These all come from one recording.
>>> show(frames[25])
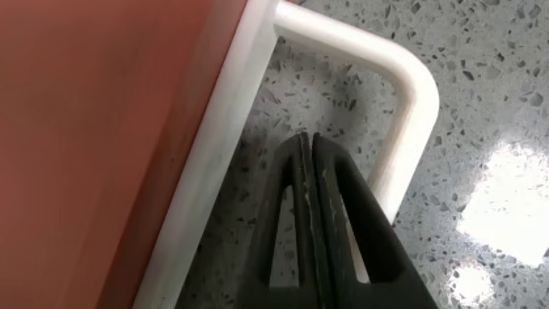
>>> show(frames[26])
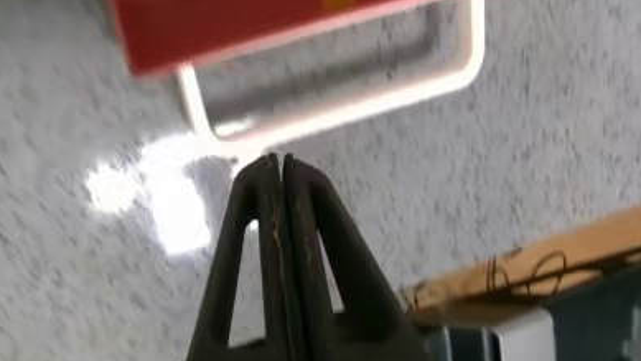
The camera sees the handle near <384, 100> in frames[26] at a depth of 279 mm.
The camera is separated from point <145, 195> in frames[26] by 267 mm.
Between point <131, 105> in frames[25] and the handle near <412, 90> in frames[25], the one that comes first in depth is point <131, 105> in frames[25].
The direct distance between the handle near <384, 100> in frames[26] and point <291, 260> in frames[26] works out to 199 mm.
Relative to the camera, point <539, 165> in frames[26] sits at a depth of 367 mm.
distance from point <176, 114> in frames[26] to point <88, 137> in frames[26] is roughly 45 mm
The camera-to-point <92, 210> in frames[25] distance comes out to 78 mm.
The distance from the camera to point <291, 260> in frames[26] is 91 mm.
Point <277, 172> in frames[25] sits 114 mm from the camera.
